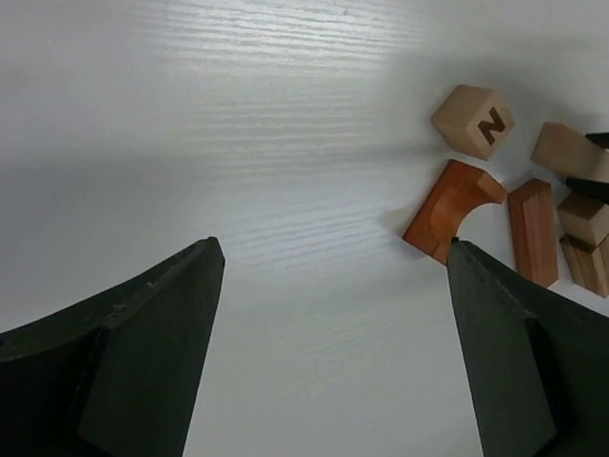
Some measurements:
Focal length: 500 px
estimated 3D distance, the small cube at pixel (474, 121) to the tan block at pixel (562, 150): 10.6 cm
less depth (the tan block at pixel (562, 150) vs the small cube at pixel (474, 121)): the small cube
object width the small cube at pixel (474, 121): 4.0 cm
